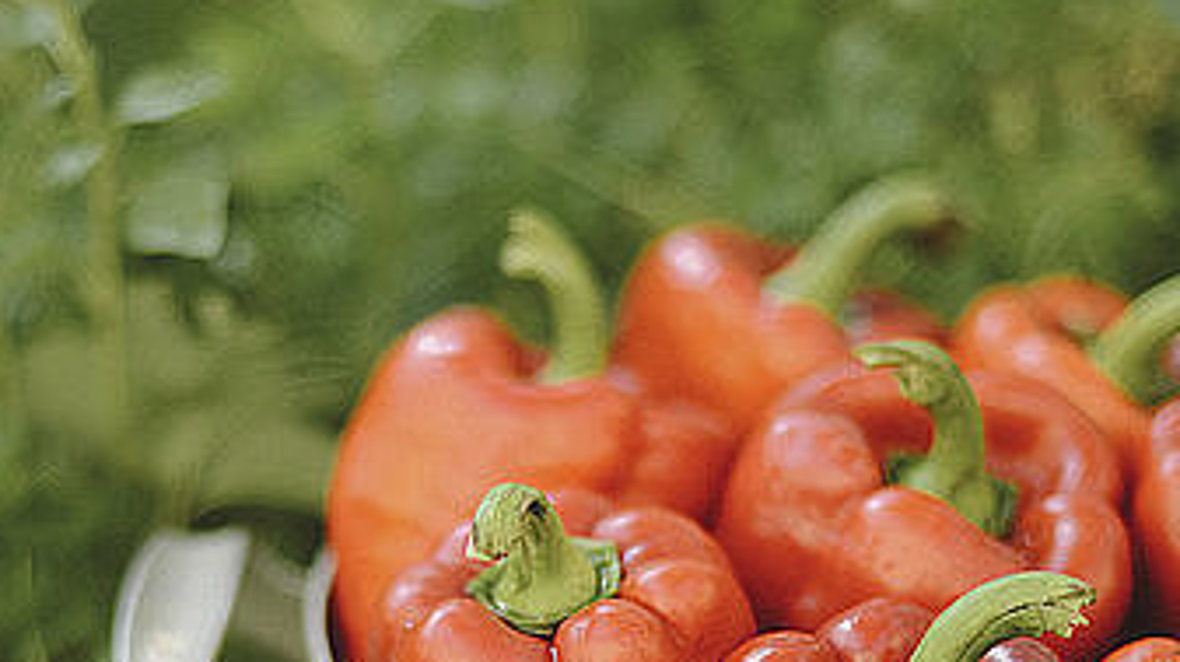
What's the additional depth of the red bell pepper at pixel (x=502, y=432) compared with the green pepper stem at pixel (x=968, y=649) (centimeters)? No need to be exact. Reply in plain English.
It's 9 cm deeper.
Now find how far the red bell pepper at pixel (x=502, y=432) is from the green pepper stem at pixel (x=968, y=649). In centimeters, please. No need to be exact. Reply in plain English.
About 13 cm apart.
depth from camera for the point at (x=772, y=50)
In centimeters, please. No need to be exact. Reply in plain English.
It's about 82 cm away.
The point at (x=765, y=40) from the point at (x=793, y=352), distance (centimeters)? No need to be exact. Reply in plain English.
They're about 21 cm apart.
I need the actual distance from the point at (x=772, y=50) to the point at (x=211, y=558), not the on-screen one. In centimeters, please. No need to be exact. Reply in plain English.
The distance is about 28 cm.
